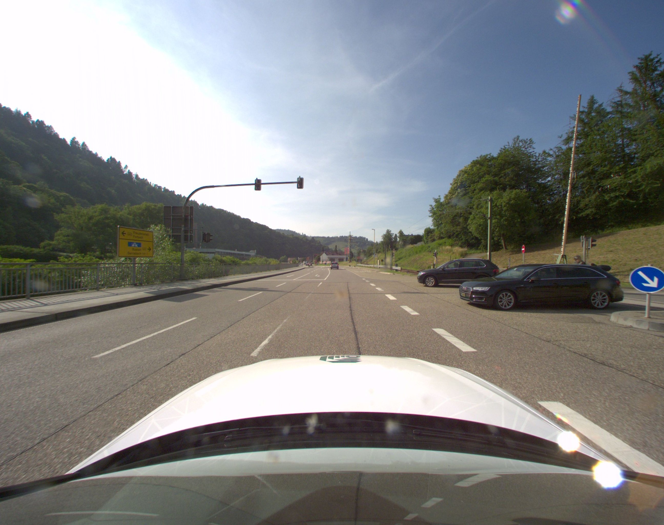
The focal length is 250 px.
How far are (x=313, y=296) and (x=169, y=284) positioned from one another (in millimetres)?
9026

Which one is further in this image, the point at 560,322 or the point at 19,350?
the point at 560,322

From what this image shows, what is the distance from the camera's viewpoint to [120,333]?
5447 mm

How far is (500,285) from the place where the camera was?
7646 mm

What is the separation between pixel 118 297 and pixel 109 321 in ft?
12.5

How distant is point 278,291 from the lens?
13007 millimetres

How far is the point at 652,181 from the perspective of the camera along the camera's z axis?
2752cm

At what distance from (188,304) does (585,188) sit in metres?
45.6

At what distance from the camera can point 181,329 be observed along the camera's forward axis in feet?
19.0

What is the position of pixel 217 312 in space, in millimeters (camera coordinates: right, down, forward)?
(-3674, 1578, 7656)

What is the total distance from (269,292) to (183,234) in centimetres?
893

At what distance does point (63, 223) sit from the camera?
72060mm

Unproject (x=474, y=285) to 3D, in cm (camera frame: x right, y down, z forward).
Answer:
(455, 81, 822)

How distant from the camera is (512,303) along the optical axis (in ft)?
25.2

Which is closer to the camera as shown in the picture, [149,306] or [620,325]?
[620,325]

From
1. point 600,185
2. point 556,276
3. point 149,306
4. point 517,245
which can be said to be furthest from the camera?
point 517,245

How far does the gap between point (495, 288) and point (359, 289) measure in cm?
715

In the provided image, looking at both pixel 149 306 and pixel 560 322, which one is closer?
pixel 560 322

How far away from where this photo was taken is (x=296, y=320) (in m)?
6.58

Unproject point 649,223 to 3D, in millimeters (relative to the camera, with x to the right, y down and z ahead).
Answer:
(36291, -4300, 28851)

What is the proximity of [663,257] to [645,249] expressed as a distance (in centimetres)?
266

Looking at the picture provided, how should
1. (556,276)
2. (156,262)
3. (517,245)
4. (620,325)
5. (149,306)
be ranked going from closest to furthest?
(620,325) < (556,276) < (149,306) < (156,262) < (517,245)

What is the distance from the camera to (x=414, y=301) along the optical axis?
9.67 meters
